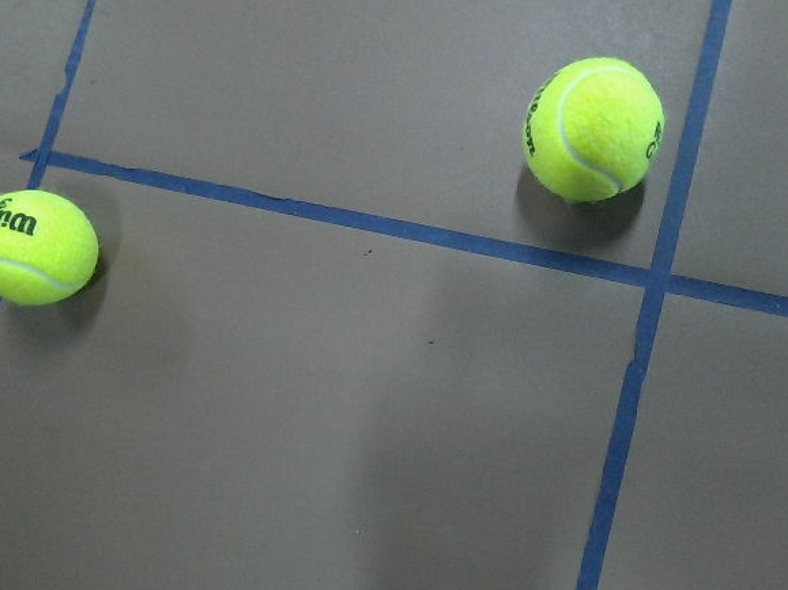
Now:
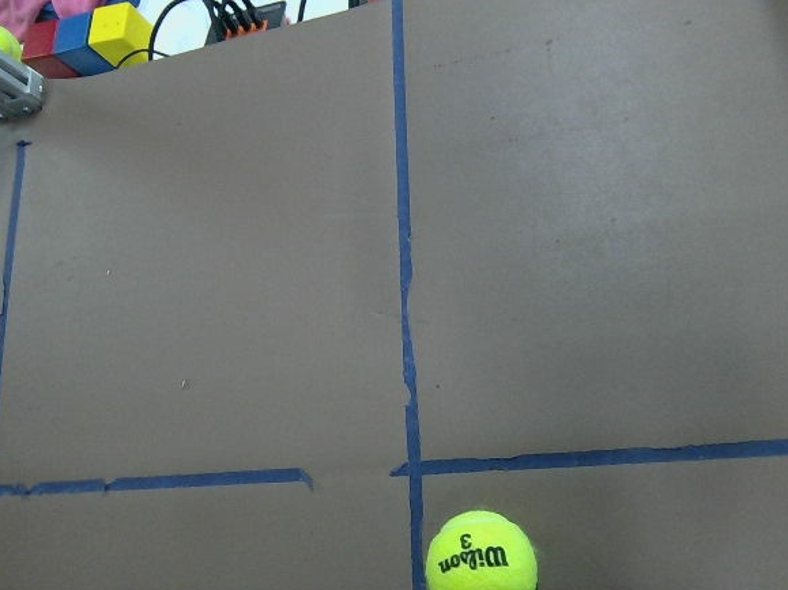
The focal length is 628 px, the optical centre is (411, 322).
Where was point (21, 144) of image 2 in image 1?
out of view
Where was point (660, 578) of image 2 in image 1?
[211, 315]
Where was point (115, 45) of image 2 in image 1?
out of view
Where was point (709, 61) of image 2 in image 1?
out of view
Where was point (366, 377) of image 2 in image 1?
[33, 55]
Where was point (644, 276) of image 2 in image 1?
[321, 21]
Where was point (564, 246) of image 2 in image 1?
out of view
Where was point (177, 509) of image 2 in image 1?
out of view
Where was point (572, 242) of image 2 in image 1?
out of view
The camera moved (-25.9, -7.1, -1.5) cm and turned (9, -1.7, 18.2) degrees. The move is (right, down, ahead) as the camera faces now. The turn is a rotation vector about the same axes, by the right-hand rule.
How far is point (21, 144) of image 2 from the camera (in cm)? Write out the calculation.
Same point in image 1: out of view, so can't triangulate
Depth by eye ≈ 65.7 cm
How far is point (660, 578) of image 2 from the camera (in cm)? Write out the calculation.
Same point in image 1: (211, 315)
Lens distortion: small
Without the rotation = (211, 315) rotated by (-9, 1.7, -18.2) degrees = (251, 473)
Shift in x = 251 − 660 = -409 px
Pixels from centre = 251 − 411 = -160 px
Depth = (focal length × move right − pixels from centre × move ahead) / shift = (628 × (-25.9) − (-160) × (-1.5)) / (-409) = (-16265.2 − 240) / (-409) = -16505.2 / (-409) = 40.4 cm
